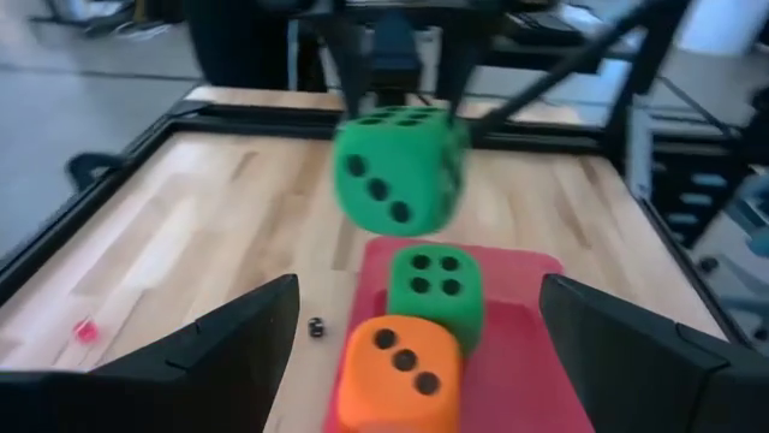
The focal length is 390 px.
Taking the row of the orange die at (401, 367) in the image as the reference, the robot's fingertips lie above it.
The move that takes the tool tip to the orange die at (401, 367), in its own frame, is 0.1 centimetres left, 12.9 centimetres down and 11.7 centimetres forward.
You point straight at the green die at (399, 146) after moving 0.4 centimetres left and 1.5 centimetres up.
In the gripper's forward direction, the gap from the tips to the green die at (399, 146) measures 15.1 centimetres.
